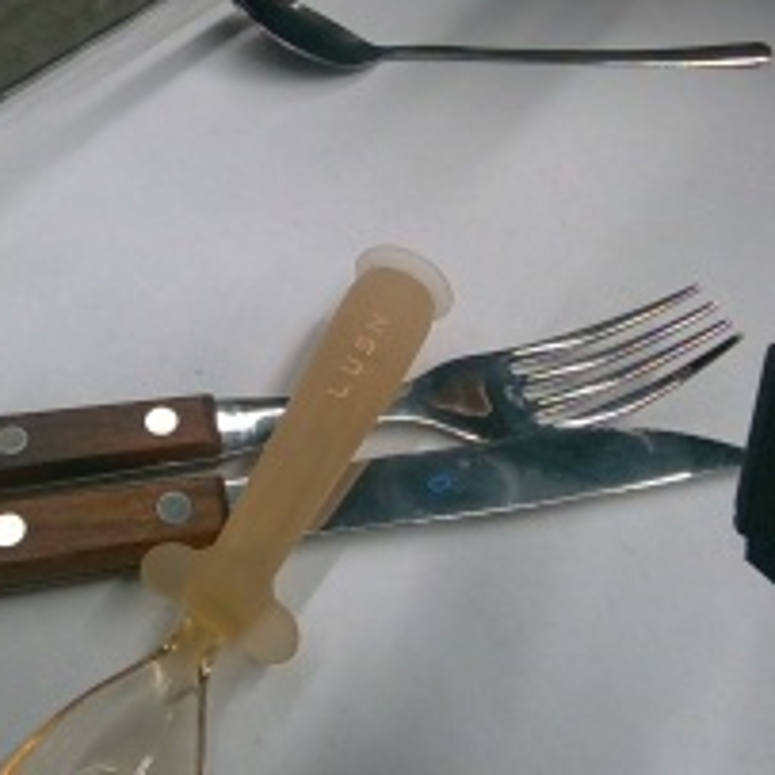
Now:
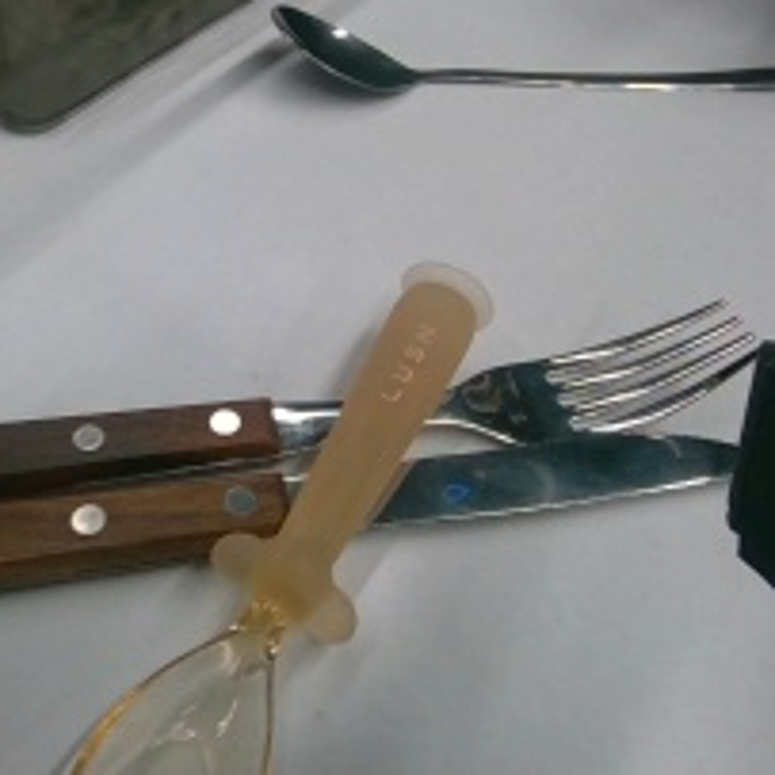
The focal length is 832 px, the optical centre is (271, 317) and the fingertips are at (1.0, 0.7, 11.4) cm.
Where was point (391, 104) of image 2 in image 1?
[352, 82]
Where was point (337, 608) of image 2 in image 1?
[278, 624]
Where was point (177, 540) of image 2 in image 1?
[104, 551]
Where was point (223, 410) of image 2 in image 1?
[159, 408]
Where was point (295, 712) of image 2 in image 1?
[230, 739]
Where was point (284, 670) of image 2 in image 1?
[218, 693]
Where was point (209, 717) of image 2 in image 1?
[134, 746]
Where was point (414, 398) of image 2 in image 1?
[364, 393]
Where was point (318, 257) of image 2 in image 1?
[270, 242]
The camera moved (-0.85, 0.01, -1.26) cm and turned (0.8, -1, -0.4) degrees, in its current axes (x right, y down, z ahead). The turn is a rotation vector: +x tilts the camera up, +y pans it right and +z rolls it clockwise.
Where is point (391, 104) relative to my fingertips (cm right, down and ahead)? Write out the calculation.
Same point in image 1: (352, 82)
Lens distortion: small
With the camera's turn undone = (352, 82) rotated by (-0.8, 1, 0.4) degrees = (368, 95)
Shift in x = 368 - 391 = -23 px
Pixels from centre = 368 - 271 = 97 px
Depth = (focal length · move right - pixels from centre · move ahead) / shift = (832 · (-0.85) - 97 · (-1.26)) / (-23) = (-707.2 - (-122.22)) / (-23) = -584.98 / (-23) = 25.4 cm
Right of the camera = (x - centre x) · depth / focal length = (391 - 271) · 25.4 / 832 = 3.7 cm
Down from the camera = (y - centre y) · depth / focal length = (104 - 317) · 25.4 / 832 = -6.5 cm
From the fingertips = (right, down, depth) - fingertips = (3.7, -6.5, 25.4) - (1.0, 0.7, 11.4) = (2.7, -7.2, 14.0) cm
Would the fingertips close on that exact spot? no
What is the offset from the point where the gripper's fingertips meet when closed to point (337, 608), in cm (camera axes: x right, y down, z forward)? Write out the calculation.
Same point in image 1: (278, 624)
Lens distortion: small
With the camera's turn undone = (278, 624) rotated by (-0.8, 1, 0.4) degrees = (290, 637)
Shift in x = 290 - 337 = -47 px
Pixels from centre = 290 - 271 = 19 px
Depth = (focal length · move right - pixels from centre · move ahead) / shift = (832 · (-0.85) - 19 · (-1.26)) / (-47) = (-707.2 - (-23.94)) / (-47) = -683.26 / (-47) = 14.5 cm
Right of the camera = (x - centre x) · depth / focal length = (337 - 271) · 14.5 / 832 = 1.2 cm
Down from the camera = (y - centre y) · depth / focal length = (608 - 317) · 14.5 / 832 = 5.1 cm
From the fingertips = (right, down, depth) - fingertips = (1.2, 5.1, 14.5) - (1.0, 0.7, 11.4) = (0.2, 4.4, 3.1) cm
Would the fingertips close on that exact spot? no
